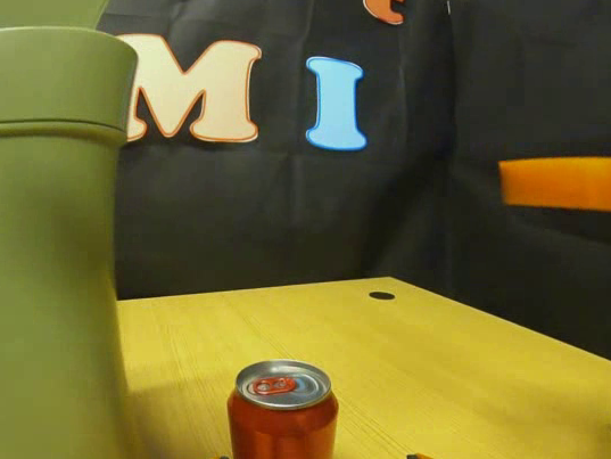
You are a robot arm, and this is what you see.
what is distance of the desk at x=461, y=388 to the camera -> about 35.1 cm
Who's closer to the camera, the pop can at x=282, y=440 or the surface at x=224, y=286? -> the pop can at x=282, y=440
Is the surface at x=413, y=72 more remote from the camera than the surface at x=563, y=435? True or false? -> true
